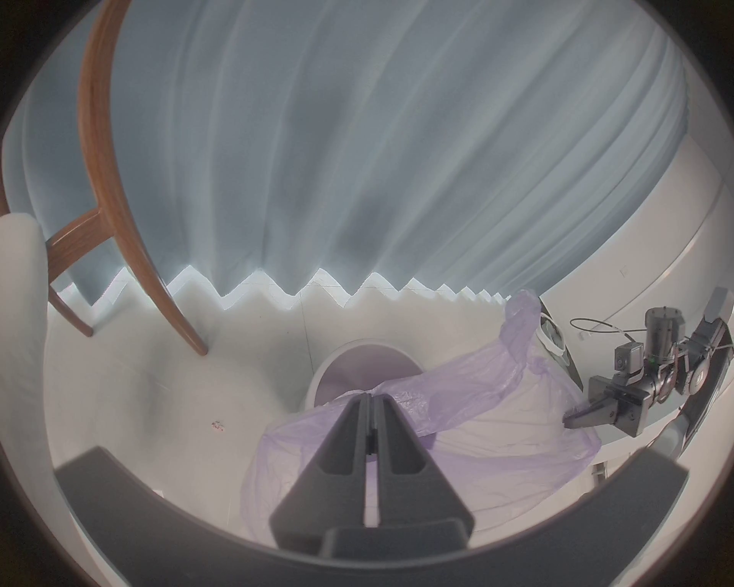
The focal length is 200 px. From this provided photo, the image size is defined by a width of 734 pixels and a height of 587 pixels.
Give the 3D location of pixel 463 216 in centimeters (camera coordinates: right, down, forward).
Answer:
(27.5, -22.8, 51.0)

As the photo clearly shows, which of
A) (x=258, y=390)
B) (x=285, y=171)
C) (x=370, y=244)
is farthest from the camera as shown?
(x=370, y=244)

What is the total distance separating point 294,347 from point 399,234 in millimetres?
401

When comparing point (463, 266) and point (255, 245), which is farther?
point (463, 266)

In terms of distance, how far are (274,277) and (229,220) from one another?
228 millimetres

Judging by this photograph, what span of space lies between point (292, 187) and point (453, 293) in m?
0.959

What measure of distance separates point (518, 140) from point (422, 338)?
0.699 meters

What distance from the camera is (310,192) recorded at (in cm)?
31.8

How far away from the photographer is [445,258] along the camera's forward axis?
75.0 cm

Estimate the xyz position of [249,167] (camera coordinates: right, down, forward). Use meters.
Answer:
(-0.213, -0.233, 0.286)

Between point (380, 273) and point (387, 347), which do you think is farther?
point (380, 273)

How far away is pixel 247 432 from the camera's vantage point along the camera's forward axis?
1.116 feet

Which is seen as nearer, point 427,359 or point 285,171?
point 285,171

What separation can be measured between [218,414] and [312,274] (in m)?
0.452

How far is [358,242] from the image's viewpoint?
536mm

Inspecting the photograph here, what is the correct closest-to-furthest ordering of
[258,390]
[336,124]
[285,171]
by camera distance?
[336,124] → [285,171] → [258,390]

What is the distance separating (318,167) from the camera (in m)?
0.282

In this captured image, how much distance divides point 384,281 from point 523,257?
763mm

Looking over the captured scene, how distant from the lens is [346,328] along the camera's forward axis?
2.037 ft

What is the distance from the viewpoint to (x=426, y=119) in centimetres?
29.0

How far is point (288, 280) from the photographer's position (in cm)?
51.4

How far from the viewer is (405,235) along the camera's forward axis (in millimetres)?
636

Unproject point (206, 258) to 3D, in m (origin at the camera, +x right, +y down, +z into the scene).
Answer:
(-0.369, -0.086, 0.373)
